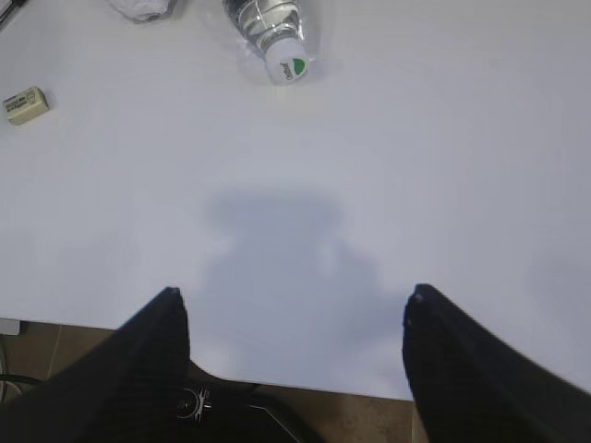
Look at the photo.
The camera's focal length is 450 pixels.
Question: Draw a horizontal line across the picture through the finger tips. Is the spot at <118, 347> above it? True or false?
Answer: False.

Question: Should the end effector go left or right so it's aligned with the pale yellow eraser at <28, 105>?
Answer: Should be left.

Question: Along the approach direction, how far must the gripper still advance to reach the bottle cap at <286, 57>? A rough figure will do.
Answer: Looks like 26 centimetres.

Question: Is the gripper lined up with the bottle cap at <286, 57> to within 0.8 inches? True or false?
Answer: false

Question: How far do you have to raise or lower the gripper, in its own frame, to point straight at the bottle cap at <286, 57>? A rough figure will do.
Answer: Move the gripper 3 centimetres up.

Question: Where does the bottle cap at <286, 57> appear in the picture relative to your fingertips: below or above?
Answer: The bottle cap at <286, 57> appears above the fingertips in the picture.

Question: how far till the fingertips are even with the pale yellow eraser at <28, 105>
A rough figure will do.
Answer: Approx. 30 centimetres.

